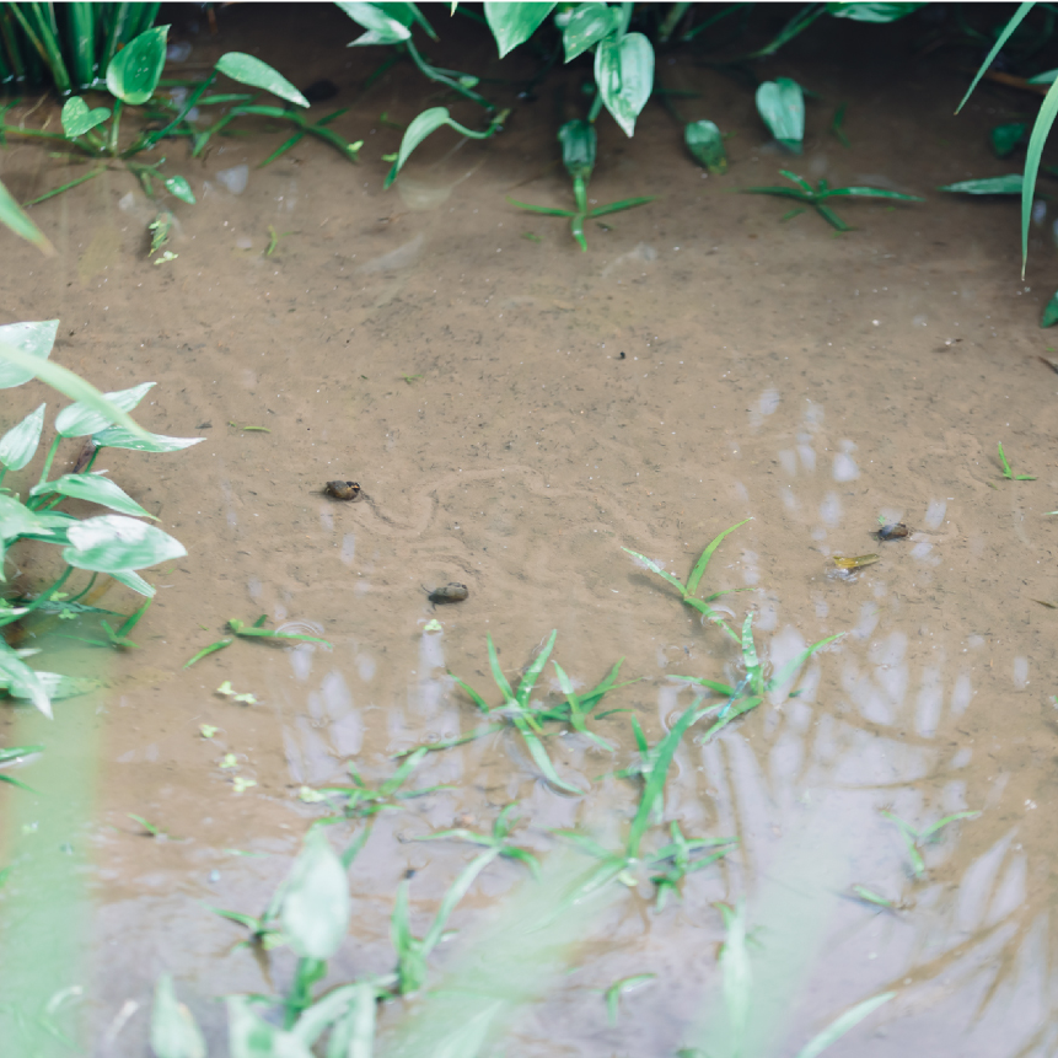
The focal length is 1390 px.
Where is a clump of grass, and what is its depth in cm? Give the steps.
Position in the image: (825, 195)
Edges: (740, 188), (920, 200)
Size in the image = √((920 − 740)² + (200 − 188)²) = 180 px
Real size ≈ 14.6 cm
Depth = focal length × real size / size in the image = 1390 × 14.6 / 180 = 112.7 cm
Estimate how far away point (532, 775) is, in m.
0.76
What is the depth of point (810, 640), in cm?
83.1
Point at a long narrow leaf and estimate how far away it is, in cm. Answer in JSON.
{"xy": [1050, 118], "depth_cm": 84.6}
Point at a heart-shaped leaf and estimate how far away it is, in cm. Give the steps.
Position in the image: (119, 544)
Edges: (66, 547), (183, 546)
Size in the image = √((183 − 66)² + (547 − 546)²) = 117 px
Real size ≈ 6.3 cm
Depth = focal length × real size / size in the image = 1390 × 6.3 / 117 = 74.8 cm
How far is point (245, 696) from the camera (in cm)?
78.2
